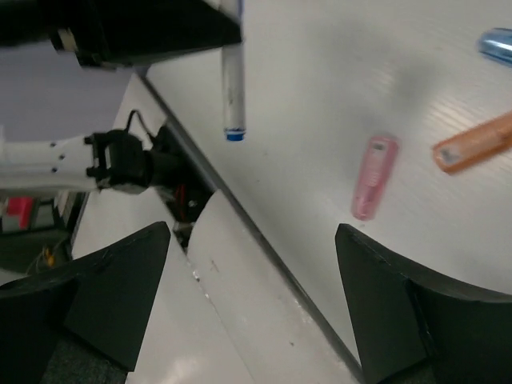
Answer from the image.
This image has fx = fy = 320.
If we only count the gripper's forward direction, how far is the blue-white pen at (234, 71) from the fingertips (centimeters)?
10.4 centimeters forward.
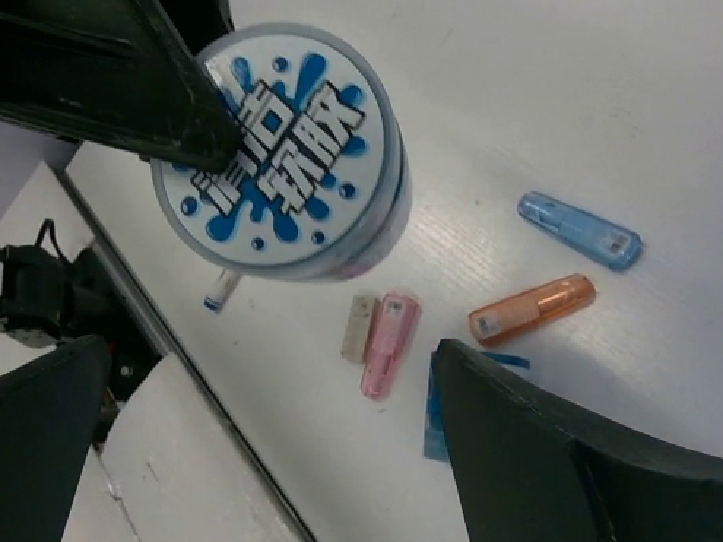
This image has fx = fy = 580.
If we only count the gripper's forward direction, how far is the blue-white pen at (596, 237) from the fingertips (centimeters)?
18.6 centimeters forward.
